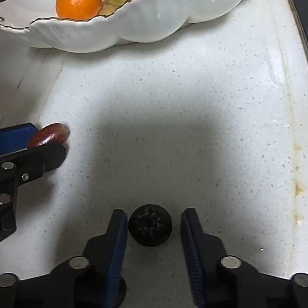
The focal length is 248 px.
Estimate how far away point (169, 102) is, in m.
0.162
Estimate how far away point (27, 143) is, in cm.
16.3
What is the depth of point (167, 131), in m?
0.153
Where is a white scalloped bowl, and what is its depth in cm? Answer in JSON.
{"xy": [161, 22], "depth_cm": 13.4}
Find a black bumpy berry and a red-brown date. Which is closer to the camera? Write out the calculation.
Black bumpy berry: at (150, 225), depth ≈ 11.8 cm
Red-brown date: at (50, 133), depth ≈ 15.6 cm
Compare the depths: 11.8 < 15.6
Closer to the camera: black bumpy berry
